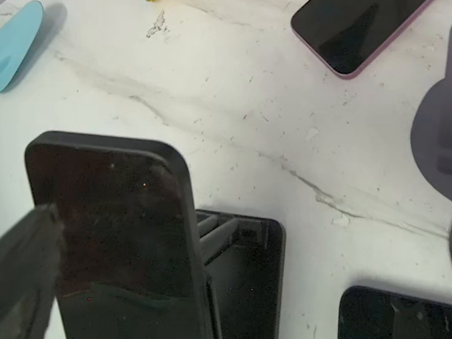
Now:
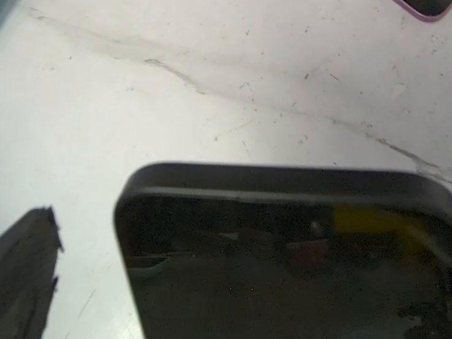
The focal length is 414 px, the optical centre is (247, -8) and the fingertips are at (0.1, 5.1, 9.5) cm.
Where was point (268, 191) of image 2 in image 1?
[97, 145]
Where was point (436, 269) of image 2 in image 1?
[175, 193]
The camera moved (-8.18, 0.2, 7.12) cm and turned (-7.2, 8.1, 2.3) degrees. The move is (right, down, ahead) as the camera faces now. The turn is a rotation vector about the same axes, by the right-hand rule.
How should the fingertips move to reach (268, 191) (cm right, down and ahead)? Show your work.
In image 1: (97, 145)
Lens distortion: small
Without the rotation = (97, 145) rotated by (7.2, -8.1, -2.3) degrees = (40, 103)
Disparity in x = 40 - 268 = -228 px
Pixels from centre = 40 - 247 = -207 px
Depth = (focal length × move right - pixels from centre × move ahead) / disparity = (414 × (-8.18) - (-207) × 7.12) / (-228) = (-3386.52 - (-1473.84)) / (-228) = -1912.68 / (-228) = 8.4 cm
Right of the camera ≈ 0.4 cm
Down from the camera ≈ 3.8 cm
From the fingertips = (right, down, depth) - fingertips = (0.4, 3.8, 8.4) - (0.1, 5.1, 9.5) = (0.3, -1.3, -1.1) cm
Between the fingers? maybe
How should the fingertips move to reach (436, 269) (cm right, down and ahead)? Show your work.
In image 1: (175, 193)
Lens distortion: small
Without the rotation = (175, 193) rotated by (7.2, -8.1, -2.3) degrees = (125, 141)
Disparity in x = 125 - 436 = -311 px
Pixels from centre = 125 - 247 = -122 px
Depth = (focal length × move right - pixels from centre × move ahead) / disparity = (414 × (-8.18) - (-122) × 7.12) / (-311) = (-3386.52 - (-868.64)) / (-311) = -2517.88 / (-311) = 8.1 cm
Right of the camera ≈ 3.7 cm
Down from the camera ≈ 5.1 cm
From the fingertips = (right, down, depth) - fingertips = (3.7, 5.1, 8.1) - (0.1, 5.1, 9.5) = (3.6, 0.0, -1.4) cm
Between the fingers? maybe
